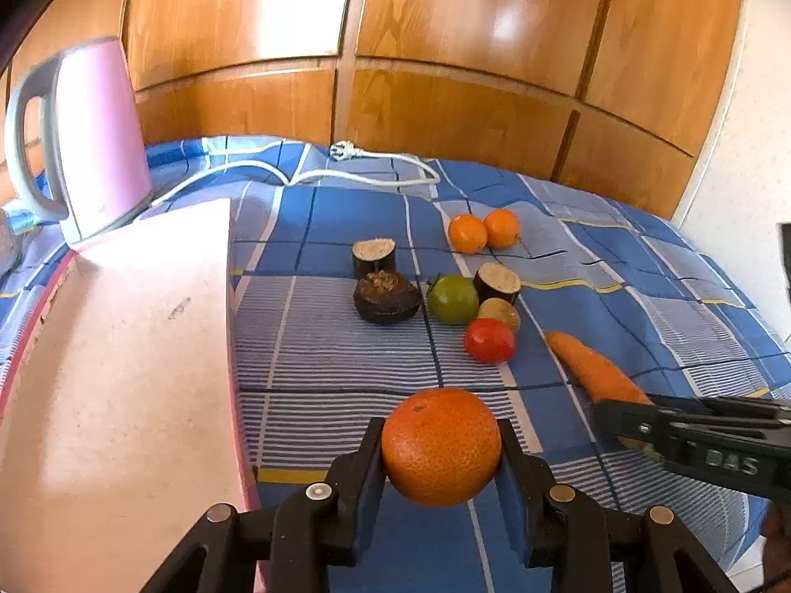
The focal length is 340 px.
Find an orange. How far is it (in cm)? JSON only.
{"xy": [441, 445], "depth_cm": 9.1}
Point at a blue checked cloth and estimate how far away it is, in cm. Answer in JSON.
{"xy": [634, 262], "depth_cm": 36.5}
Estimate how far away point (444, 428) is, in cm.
9.4
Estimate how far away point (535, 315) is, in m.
0.250
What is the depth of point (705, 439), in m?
0.086
